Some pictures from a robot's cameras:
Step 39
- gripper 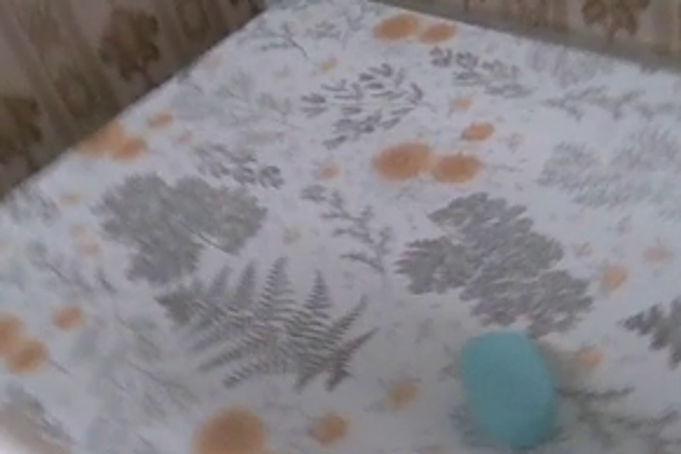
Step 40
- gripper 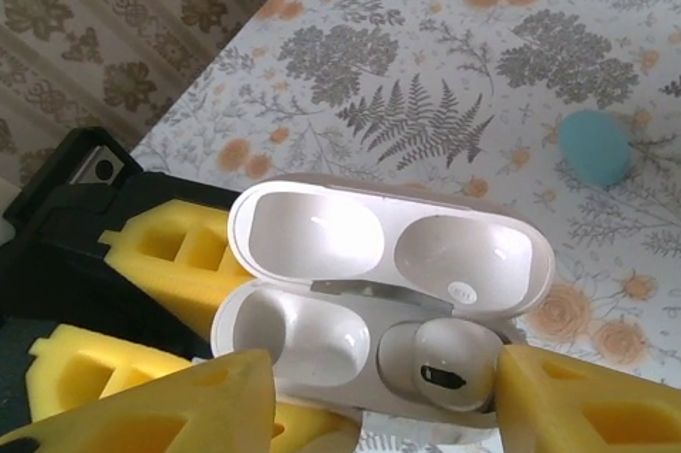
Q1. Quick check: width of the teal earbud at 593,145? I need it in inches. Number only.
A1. 1.8

